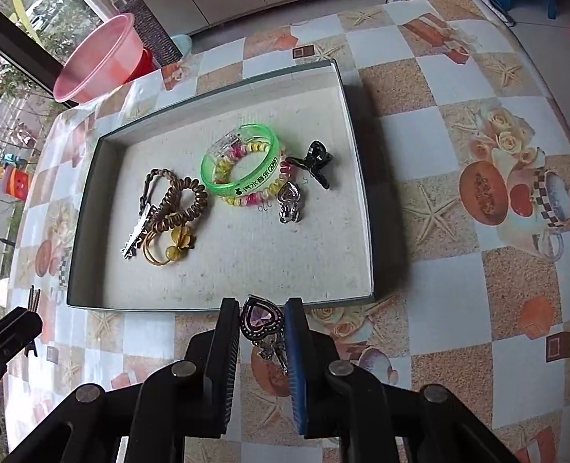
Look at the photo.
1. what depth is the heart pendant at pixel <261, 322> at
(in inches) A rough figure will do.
Approximately 5 in.
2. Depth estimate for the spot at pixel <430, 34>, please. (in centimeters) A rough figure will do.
Estimated at 27 cm.
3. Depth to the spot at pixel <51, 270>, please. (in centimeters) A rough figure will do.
It's roughly 33 cm from the lens.
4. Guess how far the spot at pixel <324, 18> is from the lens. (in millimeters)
Depth: 333 mm.
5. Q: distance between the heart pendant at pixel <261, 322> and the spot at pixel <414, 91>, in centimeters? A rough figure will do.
I'd say 25 cm.
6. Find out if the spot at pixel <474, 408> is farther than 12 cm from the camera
Yes.
